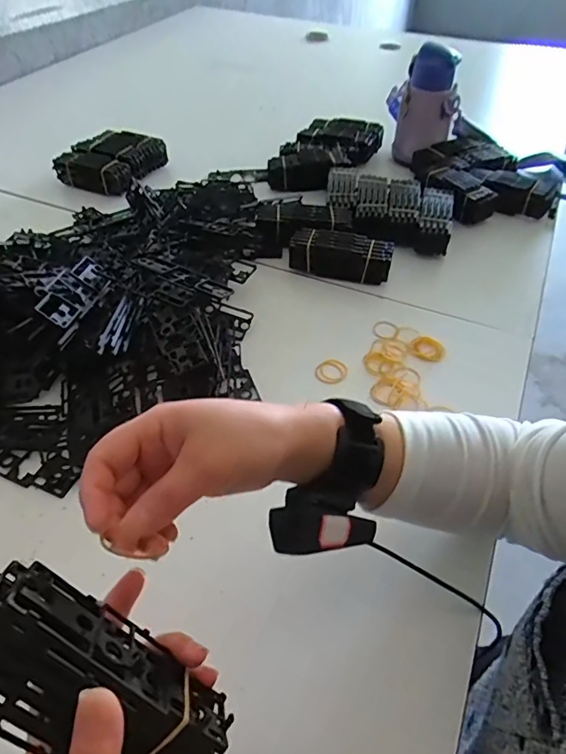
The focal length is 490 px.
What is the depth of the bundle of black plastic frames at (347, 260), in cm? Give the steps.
Edge pixels: (288, 248), (391, 265)
Actual size ≈ 13.4 cm
Size in pixels = √((391 - 288)² + (265 - 248)²) = 104 px
Depth = focal length × actual size / size in pixels = 490 × 13.4 / 104 = 63.1 cm
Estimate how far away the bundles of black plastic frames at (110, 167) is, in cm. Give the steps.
Edge pixels: (61, 181), (162, 140)
Actual size ≈ 18.1 cm
Size in pixels = √((162 - 61)² + (181 - 140)²) = 109 px
Depth = focal length × actual size / size in pixels = 490 × 18.1 / 109 = 81.4 cm
